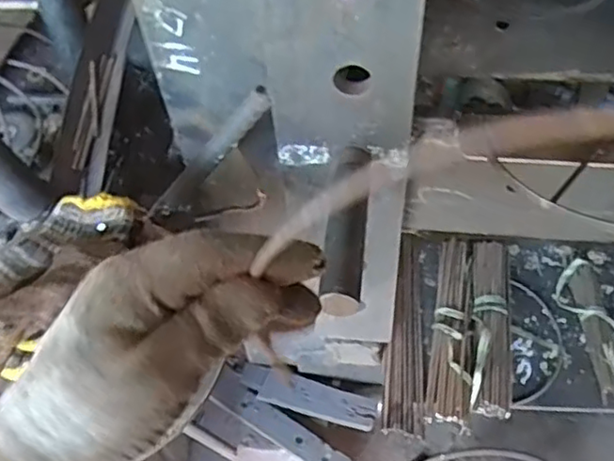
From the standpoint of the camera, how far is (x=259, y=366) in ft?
3.896

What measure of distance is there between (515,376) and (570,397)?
0.280 ft

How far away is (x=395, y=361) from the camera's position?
3.357 feet

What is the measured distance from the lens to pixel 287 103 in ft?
1.869

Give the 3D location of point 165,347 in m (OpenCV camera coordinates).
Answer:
(-0.059, 0.049, 0.277)

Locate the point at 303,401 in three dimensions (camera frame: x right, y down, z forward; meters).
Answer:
(-0.006, 0.294, 1.127)

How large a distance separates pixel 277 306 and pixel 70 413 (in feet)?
0.315

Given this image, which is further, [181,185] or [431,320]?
[431,320]

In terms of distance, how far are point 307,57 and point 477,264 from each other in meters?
0.686

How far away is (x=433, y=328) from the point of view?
105.1cm

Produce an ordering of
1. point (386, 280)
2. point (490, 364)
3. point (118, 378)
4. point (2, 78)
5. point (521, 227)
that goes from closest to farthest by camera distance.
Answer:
point (118, 378) < point (521, 227) < point (386, 280) < point (2, 78) < point (490, 364)

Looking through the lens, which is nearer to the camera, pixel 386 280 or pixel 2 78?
pixel 386 280

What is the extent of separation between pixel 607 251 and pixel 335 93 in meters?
0.789

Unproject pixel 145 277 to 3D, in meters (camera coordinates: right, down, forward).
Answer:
(-0.069, 0.020, 0.284)

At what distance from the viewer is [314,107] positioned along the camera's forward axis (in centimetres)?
56.9

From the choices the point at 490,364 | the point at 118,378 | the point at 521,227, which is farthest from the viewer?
the point at 490,364

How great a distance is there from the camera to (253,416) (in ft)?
3.766

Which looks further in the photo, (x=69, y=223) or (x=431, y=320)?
(x=431, y=320)

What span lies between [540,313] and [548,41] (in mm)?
473

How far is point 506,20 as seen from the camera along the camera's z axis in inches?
30.81

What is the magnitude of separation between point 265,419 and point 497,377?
1.365 feet

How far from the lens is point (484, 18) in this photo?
782 mm

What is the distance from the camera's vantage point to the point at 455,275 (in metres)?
1.111
